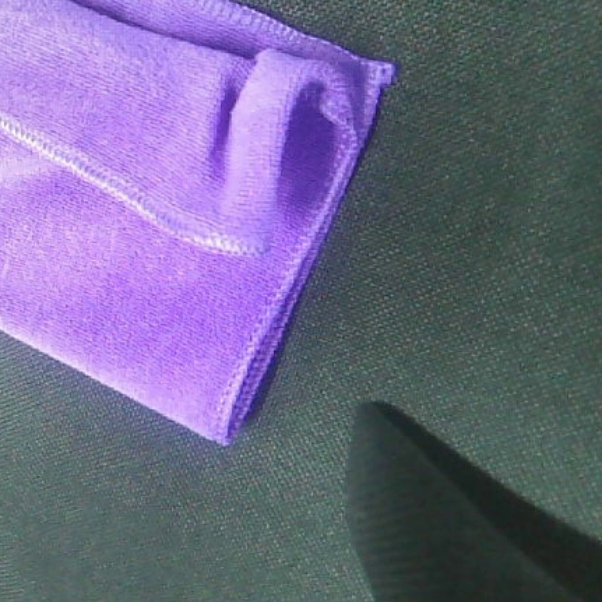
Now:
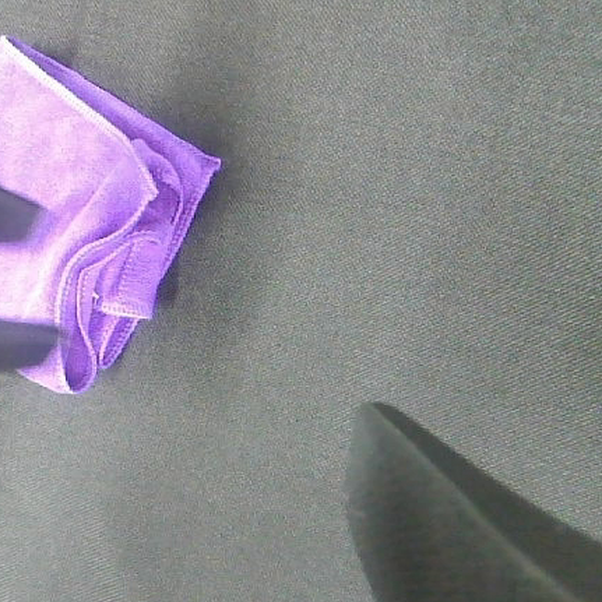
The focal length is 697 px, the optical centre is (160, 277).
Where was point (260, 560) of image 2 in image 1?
[182, 585]
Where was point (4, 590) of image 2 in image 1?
out of view
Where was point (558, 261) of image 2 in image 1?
out of view
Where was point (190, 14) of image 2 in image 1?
out of view
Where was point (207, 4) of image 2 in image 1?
out of view
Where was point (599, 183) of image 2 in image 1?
out of view
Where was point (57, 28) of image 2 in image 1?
out of view
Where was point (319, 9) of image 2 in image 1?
out of view
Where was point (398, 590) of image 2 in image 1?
on the gripper
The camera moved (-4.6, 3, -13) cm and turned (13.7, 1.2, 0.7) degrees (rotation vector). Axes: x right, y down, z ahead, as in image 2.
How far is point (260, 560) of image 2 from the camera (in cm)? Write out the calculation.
Same point in image 1: (182, 585)
Lens distortion: small
Without the rotation = (182, 585) rotated by (-13.7, -1.2, -0.7) degrees = (175, 812)
Parallax in y = 812 - 560 = 252 px
Pixels from centre = 812 - 277 = 535 px
Depth = (focal length * move down - pixels from centre * move ahead) / parallax = (697 * 3 - 535 * (-13)) / 252 = (2091 - (-6955)) / 252 = 9046 / 252 = 35.9 cm
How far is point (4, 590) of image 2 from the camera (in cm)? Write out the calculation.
Same point in image 1: out of view, so can't triangulate
Depth ≈ 40.6 cm
